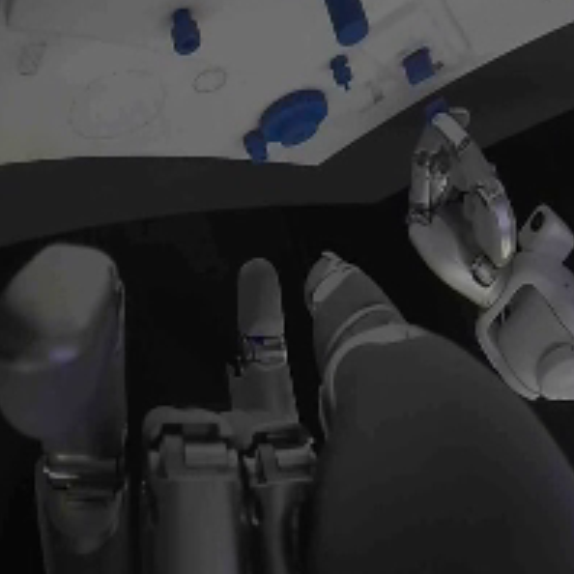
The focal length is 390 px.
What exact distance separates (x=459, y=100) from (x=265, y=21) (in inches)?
13.26

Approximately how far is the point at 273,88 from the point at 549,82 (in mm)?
419

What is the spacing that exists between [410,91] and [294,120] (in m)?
0.143

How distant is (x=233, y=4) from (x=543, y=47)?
0.354m

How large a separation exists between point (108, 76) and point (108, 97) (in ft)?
0.060

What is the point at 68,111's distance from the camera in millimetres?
219

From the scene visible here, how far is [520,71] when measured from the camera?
0.398 metres

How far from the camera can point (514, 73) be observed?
1.326 ft

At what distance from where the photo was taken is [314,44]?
263 millimetres

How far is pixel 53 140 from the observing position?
0.777 feet

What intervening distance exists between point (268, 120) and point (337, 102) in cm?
8.0

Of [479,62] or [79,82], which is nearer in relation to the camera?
[79,82]

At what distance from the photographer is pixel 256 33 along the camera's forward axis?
21.3cm

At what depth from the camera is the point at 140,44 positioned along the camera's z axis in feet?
0.602

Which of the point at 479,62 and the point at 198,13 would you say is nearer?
the point at 198,13

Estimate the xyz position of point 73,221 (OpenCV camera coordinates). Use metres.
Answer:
(-0.212, -0.058, 0.362)

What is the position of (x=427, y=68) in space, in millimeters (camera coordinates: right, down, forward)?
(110, -148, 293)

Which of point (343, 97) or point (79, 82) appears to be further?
point (343, 97)

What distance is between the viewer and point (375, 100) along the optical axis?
37.4 centimetres

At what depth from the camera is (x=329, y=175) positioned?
0.583 m

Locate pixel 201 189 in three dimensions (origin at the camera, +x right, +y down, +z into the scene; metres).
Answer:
(-0.098, -0.090, 0.443)
